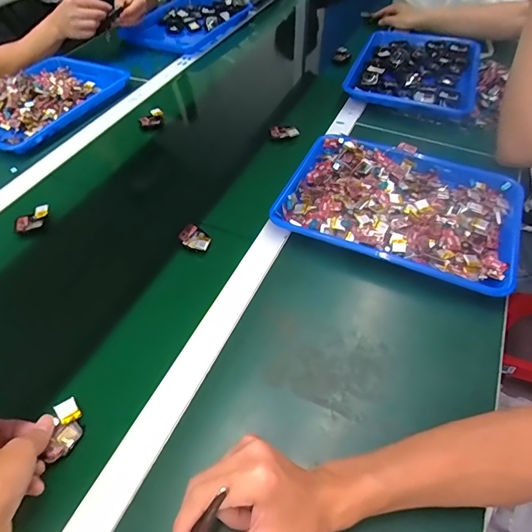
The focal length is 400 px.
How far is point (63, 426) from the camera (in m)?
0.397
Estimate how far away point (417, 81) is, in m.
0.860
